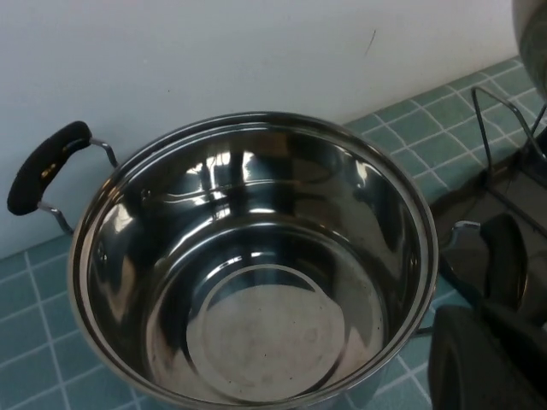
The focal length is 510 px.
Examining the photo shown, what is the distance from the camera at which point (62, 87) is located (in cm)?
41.6

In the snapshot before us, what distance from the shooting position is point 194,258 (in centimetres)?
46.7

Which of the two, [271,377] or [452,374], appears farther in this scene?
[271,377]

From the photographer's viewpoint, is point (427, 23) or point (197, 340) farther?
point (427, 23)

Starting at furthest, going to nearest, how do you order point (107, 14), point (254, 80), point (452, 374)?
point (254, 80) → point (107, 14) → point (452, 374)

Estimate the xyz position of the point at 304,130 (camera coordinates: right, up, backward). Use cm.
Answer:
(2.7, 6.5, -41.1)

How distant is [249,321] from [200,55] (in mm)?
234

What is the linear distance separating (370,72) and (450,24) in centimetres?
9.9

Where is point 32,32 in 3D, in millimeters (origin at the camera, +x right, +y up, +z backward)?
(-171, 130, -375)

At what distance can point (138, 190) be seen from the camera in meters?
0.402

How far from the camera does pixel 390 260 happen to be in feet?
1.332

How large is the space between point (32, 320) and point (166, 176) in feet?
0.612

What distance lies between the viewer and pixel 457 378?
8.8 centimetres

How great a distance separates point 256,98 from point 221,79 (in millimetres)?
48

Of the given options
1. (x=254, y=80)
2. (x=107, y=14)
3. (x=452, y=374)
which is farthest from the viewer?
(x=254, y=80)

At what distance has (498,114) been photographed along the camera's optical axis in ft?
2.000

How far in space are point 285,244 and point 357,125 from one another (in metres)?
0.206

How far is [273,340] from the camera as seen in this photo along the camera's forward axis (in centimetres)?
42.9

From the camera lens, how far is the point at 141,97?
17.90 inches

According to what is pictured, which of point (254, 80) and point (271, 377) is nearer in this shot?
point (271, 377)

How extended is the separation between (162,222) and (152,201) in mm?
25

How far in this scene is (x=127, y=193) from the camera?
393 millimetres

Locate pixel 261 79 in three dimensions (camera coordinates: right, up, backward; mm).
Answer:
(-8, 129, -499)
